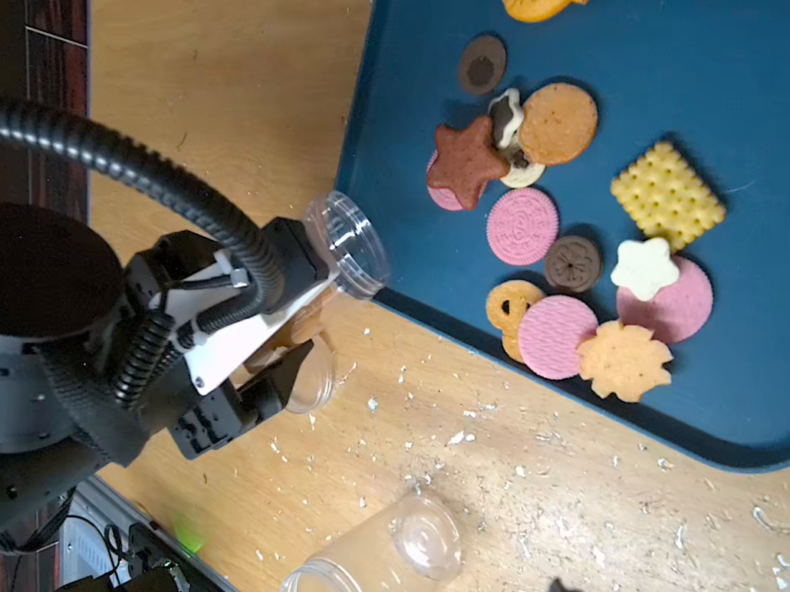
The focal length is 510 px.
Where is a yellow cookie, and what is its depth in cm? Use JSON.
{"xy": [659, 188], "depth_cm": 25.8}
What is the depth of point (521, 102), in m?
0.303
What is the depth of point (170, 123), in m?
0.527
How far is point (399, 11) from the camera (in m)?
0.348
